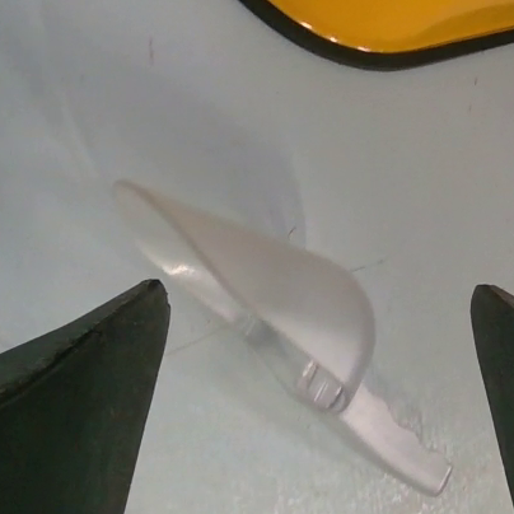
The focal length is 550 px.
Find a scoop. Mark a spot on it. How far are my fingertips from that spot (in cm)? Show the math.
Where the fingertips would meet: at (314, 295), depth ≈ 14.9 cm
Scoop: at (257, 279), depth ≈ 22.9 cm
Forward = object depth − fingertip depth = 22.9 − 14.9 = 8.0 cm
Right of the fingertips ≈ -2.5 cm
Down from the fingertips ≈ 0.3 cm
Total distance = √(forward² + right² + down²) = √(8.0² + (-2.5)² + 0.3²) = 8.4 cm
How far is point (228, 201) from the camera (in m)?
0.22
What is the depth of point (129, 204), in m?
0.20
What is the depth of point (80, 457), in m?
0.10
